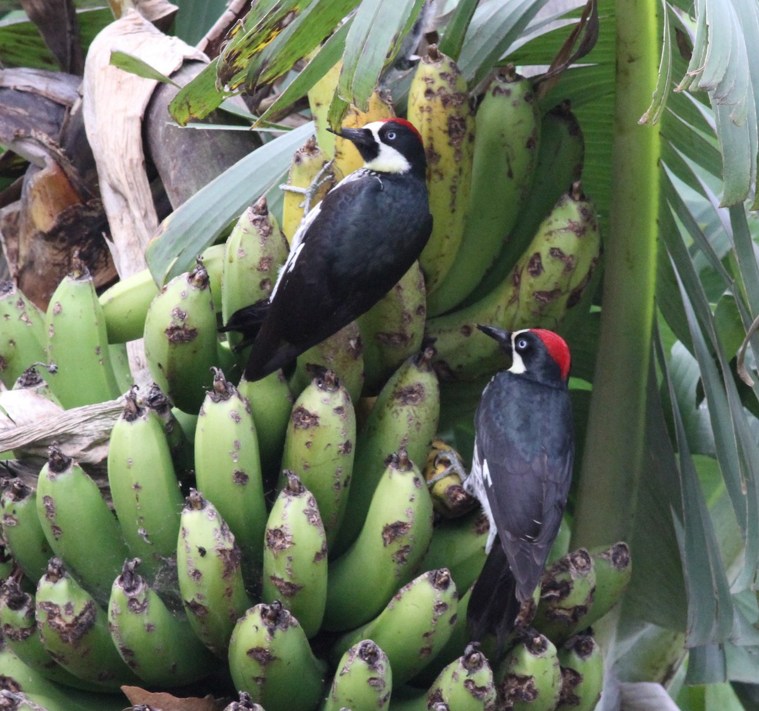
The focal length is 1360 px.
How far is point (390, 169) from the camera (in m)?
0.798
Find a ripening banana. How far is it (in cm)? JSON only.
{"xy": [443, 156], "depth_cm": 81.4}
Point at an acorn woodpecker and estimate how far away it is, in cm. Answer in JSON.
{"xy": [520, 474], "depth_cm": 83.3}
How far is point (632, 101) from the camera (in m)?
0.857
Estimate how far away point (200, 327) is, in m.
0.782
